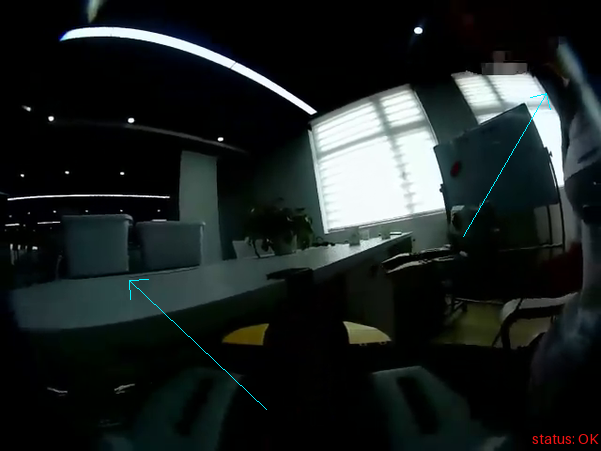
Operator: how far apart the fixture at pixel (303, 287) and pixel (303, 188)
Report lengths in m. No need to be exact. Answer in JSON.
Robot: {"result_m": 2.6}
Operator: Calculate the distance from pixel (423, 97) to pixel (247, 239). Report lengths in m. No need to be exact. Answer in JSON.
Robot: {"result_m": 2.5}
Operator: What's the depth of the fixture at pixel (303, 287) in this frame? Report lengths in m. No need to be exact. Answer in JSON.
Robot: {"result_m": 0.3}
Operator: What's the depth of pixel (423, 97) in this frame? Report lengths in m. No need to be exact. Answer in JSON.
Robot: {"result_m": 1.7}
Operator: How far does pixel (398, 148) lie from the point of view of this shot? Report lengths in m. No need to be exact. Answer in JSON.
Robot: {"result_m": 2.0}
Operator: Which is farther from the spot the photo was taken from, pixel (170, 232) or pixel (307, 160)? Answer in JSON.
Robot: {"result": "pixel (307, 160)"}
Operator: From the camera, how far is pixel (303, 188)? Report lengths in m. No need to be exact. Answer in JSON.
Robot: {"result_m": 2.8}
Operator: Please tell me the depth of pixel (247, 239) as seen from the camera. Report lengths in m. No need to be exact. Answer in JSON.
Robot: {"result_m": 1.2}
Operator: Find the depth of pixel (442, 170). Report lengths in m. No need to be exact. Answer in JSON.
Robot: {"result_m": 1.1}
